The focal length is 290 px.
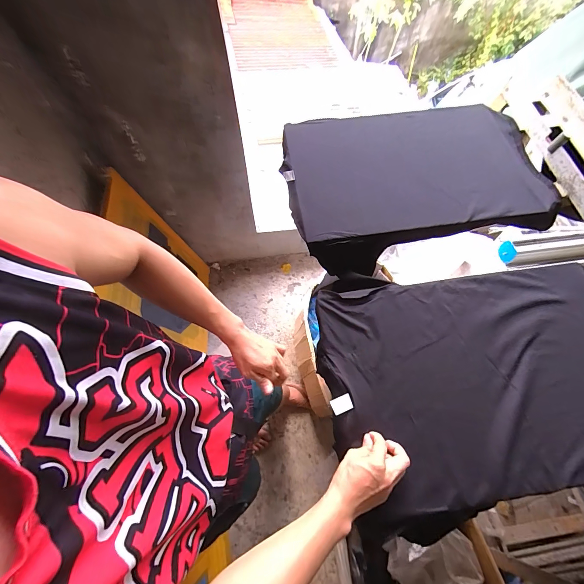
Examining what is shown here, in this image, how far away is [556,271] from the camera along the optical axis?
0.636 metres

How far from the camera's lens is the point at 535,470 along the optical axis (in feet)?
1.630

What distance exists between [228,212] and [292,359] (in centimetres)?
76.4

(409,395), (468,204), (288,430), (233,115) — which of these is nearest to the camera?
(409,395)

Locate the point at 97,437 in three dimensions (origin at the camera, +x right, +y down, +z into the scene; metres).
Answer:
(-0.160, 0.120, 0.237)

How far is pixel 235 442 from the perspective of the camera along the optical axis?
51.8 centimetres

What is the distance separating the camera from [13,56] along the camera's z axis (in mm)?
643

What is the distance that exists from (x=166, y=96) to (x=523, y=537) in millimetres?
1868

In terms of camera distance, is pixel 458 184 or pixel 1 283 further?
pixel 458 184

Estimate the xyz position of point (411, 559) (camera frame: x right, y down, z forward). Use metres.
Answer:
(0.357, 0.802, 0.863)

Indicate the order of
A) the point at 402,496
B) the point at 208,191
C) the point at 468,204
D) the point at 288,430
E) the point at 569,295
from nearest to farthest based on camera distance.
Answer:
the point at 402,496
the point at 569,295
the point at 468,204
the point at 208,191
the point at 288,430

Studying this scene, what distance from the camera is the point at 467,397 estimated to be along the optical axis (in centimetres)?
53.8

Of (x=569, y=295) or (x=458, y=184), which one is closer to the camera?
(x=569, y=295)

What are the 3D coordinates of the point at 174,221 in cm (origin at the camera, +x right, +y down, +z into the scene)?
(-50.2, -30.0, 123.3)

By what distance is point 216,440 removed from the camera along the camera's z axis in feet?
1.396

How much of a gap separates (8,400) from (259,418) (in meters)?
0.611

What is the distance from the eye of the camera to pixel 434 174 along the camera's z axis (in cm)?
75.3

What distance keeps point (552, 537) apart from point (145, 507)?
4.856ft

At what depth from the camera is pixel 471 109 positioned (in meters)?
0.870

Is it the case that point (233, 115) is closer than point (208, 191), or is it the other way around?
point (233, 115)

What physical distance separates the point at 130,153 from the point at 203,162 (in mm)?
224

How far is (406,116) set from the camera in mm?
822

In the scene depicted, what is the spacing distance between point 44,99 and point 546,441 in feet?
4.369
